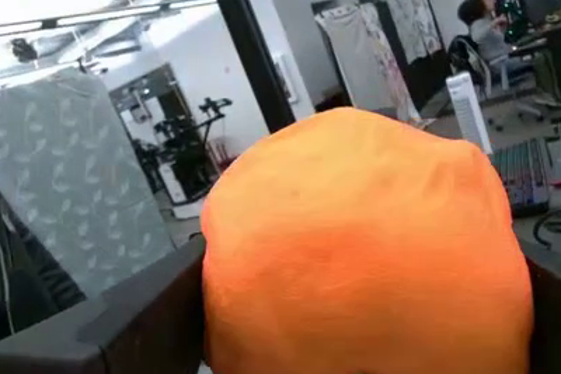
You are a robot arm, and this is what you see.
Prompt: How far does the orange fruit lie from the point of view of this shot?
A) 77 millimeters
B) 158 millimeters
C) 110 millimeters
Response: A

